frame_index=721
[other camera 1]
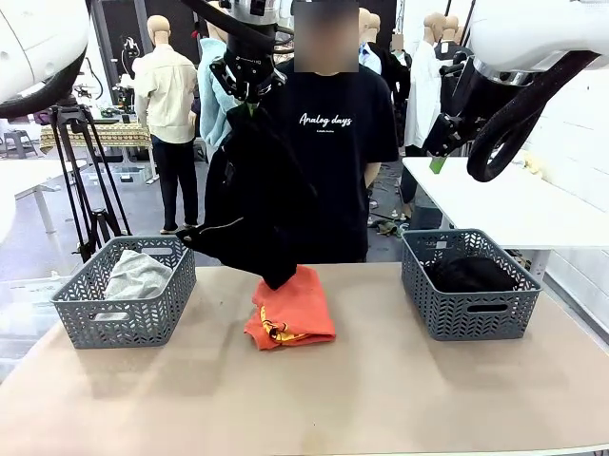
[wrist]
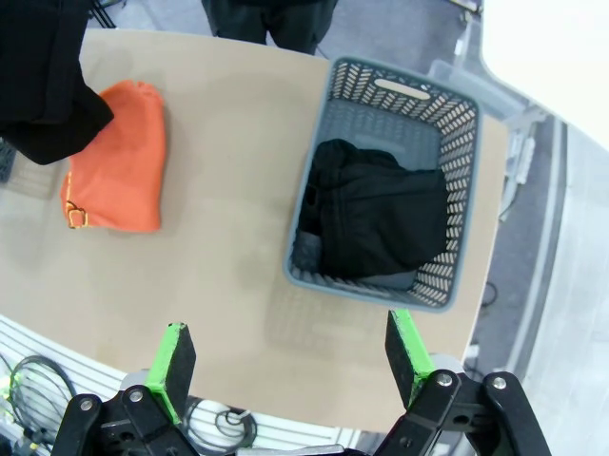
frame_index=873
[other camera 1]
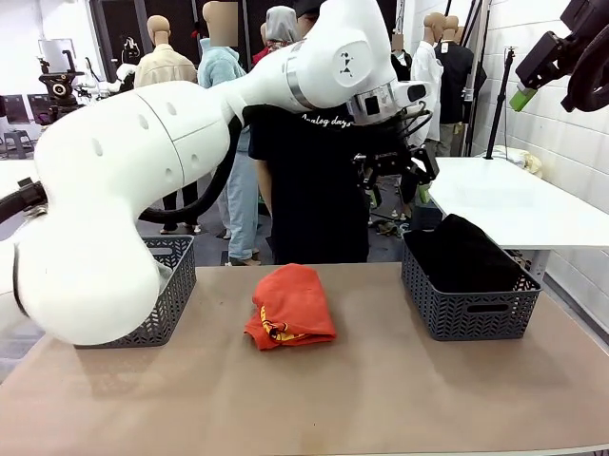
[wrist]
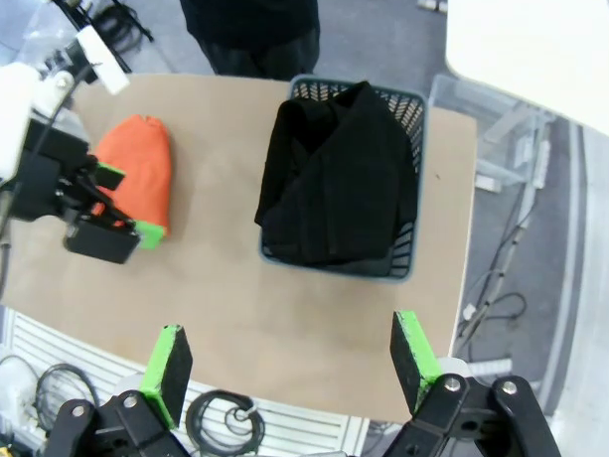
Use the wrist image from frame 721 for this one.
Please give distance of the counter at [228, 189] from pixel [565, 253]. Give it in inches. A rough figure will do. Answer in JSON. {"estimate_in": 65}
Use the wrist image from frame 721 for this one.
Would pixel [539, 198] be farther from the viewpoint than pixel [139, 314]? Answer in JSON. {"estimate": true}
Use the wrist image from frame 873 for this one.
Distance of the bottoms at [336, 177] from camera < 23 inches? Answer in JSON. {"estimate": true}
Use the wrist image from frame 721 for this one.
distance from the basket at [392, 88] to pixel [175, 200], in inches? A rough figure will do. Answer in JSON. {"estimate_in": 15}
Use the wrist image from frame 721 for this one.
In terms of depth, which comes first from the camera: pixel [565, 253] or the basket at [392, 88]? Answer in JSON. {"estimate": "basket at [392, 88]"}
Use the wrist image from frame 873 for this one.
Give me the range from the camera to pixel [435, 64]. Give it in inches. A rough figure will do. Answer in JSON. {"estimate_in": 64}
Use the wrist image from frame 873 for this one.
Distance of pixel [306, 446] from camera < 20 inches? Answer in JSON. {"estimate": false}
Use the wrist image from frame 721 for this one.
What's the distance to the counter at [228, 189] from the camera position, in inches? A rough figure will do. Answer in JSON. {"estimate_in": 20}
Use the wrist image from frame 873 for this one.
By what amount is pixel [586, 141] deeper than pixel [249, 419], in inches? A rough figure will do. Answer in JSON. {"estimate_in": 30}
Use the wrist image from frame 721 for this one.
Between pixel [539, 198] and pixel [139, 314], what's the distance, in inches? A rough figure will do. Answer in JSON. {"estimate_in": 71}
